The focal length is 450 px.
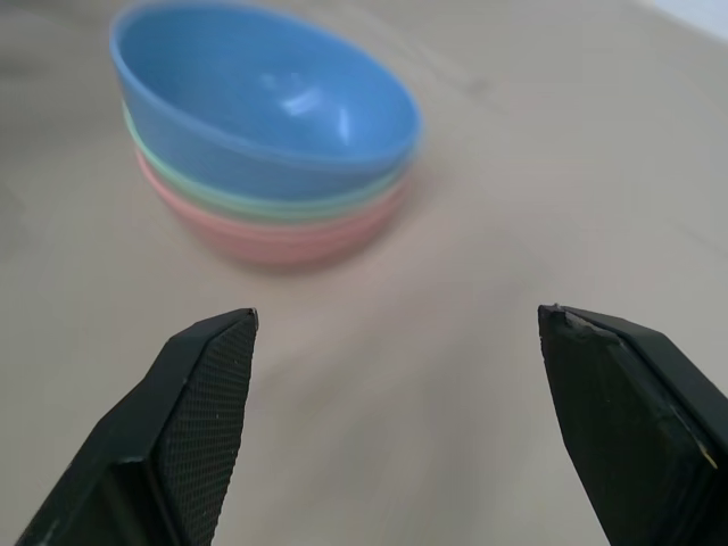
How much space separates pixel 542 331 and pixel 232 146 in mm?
120

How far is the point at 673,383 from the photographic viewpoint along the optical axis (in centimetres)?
6.2

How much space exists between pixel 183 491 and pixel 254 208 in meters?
0.13

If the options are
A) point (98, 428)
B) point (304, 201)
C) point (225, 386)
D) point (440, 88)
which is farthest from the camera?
point (440, 88)

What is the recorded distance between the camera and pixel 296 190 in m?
0.18

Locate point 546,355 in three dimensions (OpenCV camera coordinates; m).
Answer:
(0.040, 0.018, 0.095)

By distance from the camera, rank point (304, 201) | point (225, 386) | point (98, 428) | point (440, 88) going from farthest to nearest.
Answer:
point (440, 88) → point (304, 201) → point (225, 386) → point (98, 428)

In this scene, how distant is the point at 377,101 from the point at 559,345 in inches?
7.58

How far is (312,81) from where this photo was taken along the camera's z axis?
0.25m

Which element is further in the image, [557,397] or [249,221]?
[249,221]

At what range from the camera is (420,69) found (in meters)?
0.37

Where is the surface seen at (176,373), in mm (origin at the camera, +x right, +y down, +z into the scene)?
(-27, 15, 67)

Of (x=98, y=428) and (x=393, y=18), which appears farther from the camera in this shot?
(x=393, y=18)

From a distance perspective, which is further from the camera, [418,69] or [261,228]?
[418,69]

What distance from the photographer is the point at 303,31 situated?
23.7 centimetres

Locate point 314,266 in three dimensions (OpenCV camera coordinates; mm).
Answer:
(-22, -3, 235)

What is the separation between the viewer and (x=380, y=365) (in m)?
0.20

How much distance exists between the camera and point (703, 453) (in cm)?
5.5

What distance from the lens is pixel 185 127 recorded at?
6.37 inches

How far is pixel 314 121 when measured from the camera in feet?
0.86

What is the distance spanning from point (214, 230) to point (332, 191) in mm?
55

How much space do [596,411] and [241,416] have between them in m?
0.07
